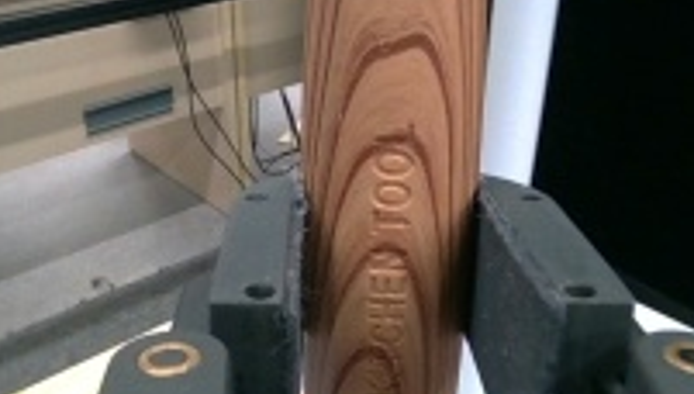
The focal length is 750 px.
[request] Tell me how far it is between pixel (1, 326) and pixel (139, 222). Answer in m. Just the number.
[reply] 0.46
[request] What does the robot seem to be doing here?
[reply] Gripping or grasping an object
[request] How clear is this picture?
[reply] It is somewhat soft and grainy, with dim indoor lighting and a very dark area on the right.
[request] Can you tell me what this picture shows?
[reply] A brown wood-grain object with raised lettering stands between the two dark jaws of a gripper, with beige furniture and some thin cables in the background.
